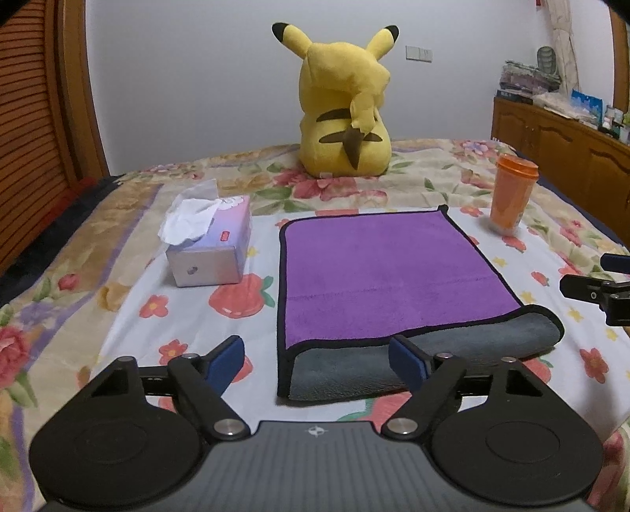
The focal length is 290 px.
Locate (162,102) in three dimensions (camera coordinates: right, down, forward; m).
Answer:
(-0.901, -0.975, 1.300)

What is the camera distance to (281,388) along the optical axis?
22.8cm

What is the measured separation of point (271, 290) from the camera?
347 mm

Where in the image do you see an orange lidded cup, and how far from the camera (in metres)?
(512, 193), 0.397 metres

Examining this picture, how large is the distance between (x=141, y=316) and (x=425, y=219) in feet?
1.509

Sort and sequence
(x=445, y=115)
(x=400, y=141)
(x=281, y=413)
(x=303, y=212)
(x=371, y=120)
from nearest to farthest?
(x=281, y=413)
(x=303, y=212)
(x=371, y=120)
(x=400, y=141)
(x=445, y=115)

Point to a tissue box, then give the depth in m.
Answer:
(213,244), 0.329 m

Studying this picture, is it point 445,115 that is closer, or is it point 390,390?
point 390,390

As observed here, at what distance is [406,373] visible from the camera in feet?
0.393

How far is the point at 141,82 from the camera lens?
118.6 centimetres

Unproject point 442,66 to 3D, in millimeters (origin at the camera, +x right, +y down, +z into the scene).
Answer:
(755, -1257, 1341)

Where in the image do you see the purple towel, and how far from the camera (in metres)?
[394, 272], 0.365 metres

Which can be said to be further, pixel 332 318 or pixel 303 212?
pixel 303 212

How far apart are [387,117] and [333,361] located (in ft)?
5.572

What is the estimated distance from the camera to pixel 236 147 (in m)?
1.554

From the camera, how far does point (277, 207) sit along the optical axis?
58.6 centimetres

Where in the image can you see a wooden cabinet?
(559,146)

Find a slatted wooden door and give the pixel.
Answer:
[28, 130]

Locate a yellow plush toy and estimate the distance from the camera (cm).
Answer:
(343, 102), 60.4 cm

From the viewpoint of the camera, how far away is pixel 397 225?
18.27 inches

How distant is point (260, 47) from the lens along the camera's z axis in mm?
1211

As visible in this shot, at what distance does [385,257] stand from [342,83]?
43.4 centimetres

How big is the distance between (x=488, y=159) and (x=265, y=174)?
77.2 centimetres
